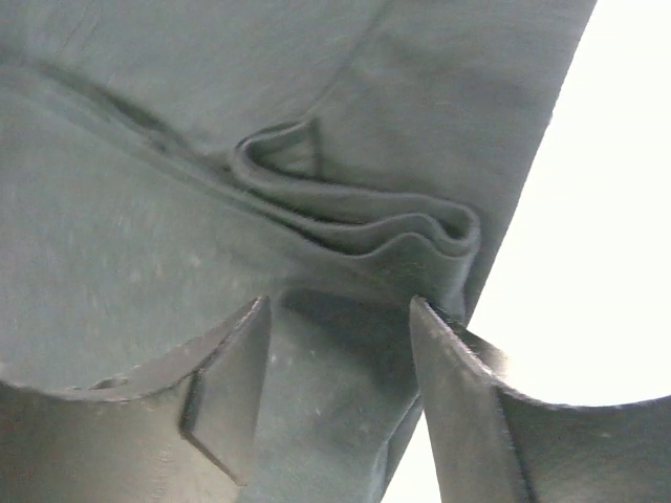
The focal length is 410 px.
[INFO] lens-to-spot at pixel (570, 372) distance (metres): 0.15
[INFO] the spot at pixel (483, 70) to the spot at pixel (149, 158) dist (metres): 0.12
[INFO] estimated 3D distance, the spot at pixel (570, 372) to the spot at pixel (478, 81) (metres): 0.11
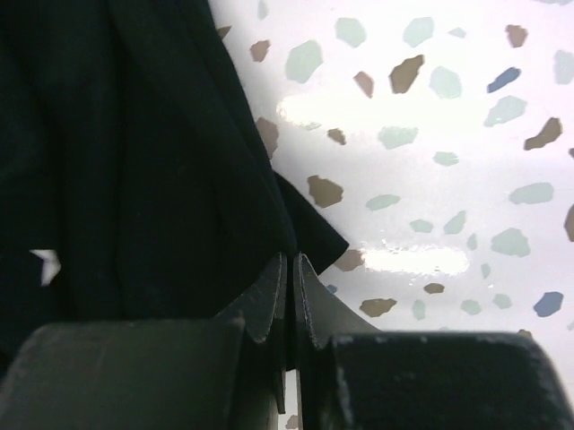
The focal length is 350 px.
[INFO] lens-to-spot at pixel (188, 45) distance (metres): 0.16
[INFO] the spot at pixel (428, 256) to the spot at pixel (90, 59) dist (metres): 0.19
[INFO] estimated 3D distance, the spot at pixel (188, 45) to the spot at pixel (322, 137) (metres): 0.07
